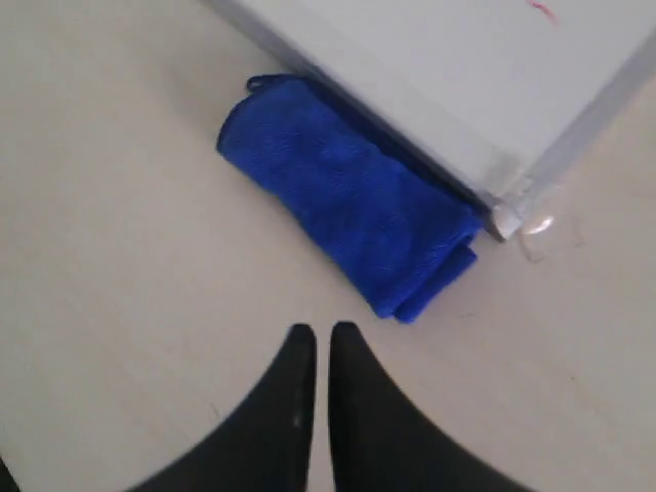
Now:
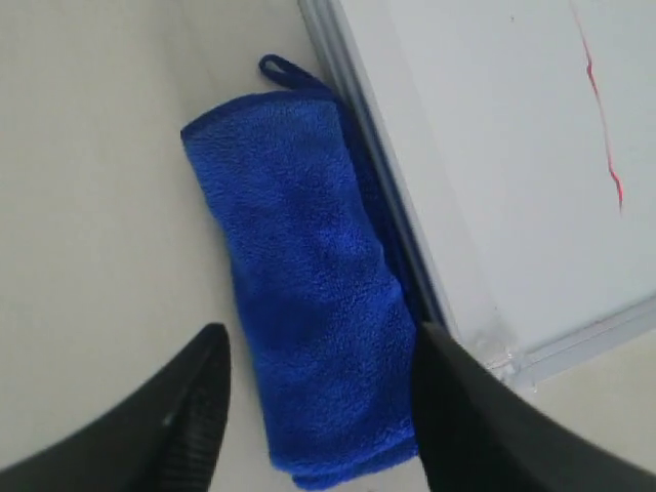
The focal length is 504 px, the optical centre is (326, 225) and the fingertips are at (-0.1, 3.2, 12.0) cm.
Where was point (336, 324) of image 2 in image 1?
[361, 201]
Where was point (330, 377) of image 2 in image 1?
[375, 235]
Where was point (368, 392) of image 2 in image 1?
[406, 233]
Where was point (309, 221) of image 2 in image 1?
[312, 152]
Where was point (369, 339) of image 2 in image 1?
[390, 201]
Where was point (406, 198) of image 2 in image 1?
[378, 111]
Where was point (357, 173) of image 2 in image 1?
[335, 111]
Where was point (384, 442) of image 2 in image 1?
[436, 256]
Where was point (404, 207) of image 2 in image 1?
[381, 118]
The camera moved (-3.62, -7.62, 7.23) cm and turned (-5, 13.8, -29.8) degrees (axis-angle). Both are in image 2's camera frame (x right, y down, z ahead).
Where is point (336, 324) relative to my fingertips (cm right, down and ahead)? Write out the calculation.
In image 1: (361, 201)
Lens distortion: small
Without the rotation = (361, 201) rotated by (5, -13.8, 29.8) degrees = (263, 148)
Disparity in y = 148 − 324 = -176 px
Pixels from centre = 148 − 225 = -77 px
Depth = (focal length × move down − pixels from centre × move ahead) / disparity = (504 × (-7.62) − (-77) × 7.23) / (-176) = (-3840.48 − (-556.71)) / (-176) = -3283.77 / (-176) = 18.7 cm
Right of the camera = (x − centre x) × depth / focal length = (336 − 326) × 18.7 / 504 = 0.4 cm
Down from the camera = (y − centre y) × depth / focal length = (324 − 225) × 18.7 / 504 = 3.7 cm
Offset = (right, down, depth) − fingertips = (0.4, 3.7, 18.7) − (-0.1, 3.2, 12.0) = (0.5, 0.5, 6.7) cm
Would the fingertips close on that exact spot? no
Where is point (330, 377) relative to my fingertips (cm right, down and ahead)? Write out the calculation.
In image 1: (375, 235)
Lens distortion: small
Without the rotation = (375, 235) rotated by (5, -13.8, 29.8) degrees = (258, 185)
Disparity in y = 185 − 377 = -192 px
Pixels from centre = 185 − 225 = -40 px
Depth = (focal length × move down − pixels from centre × move ahead) / disparity = (504 × (-7.62) − (-40) × 7.23) / (-192) = (-3840.48 − (-289.2)) / (-192) = -3551.28 / (-192) = 18.5 cm
Right of the camera = (x − centre x) × depth / focal length = (330 − 326) × 18.5 / 504 = 0.1 cm
Down from the camera = (y − centre y) × depth / focal length = (377 − 225) × 18.5 / 504 = 5.6 cm
Offset = (right, down, depth) − fingertips = (0.1, 5.6, 18.5) − (-0.1, 3.2, 12.0) = (0.2, 2.4, 6.5) cm
Would the fingertips close on that exact spot? no
